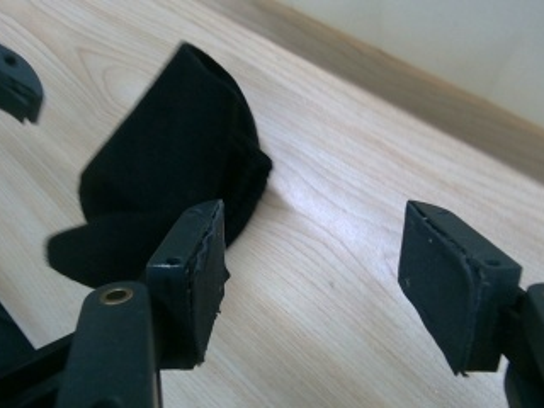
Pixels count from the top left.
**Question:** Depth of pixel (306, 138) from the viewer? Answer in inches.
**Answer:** 7.2 inches

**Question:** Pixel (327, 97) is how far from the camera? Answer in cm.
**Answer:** 18.9 centimeters

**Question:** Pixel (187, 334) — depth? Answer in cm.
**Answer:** 6.6 centimeters

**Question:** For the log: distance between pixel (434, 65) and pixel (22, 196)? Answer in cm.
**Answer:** 22.4 centimeters

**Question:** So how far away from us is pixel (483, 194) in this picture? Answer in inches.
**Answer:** 6.2 inches

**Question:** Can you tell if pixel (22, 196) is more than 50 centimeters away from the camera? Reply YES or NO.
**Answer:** NO

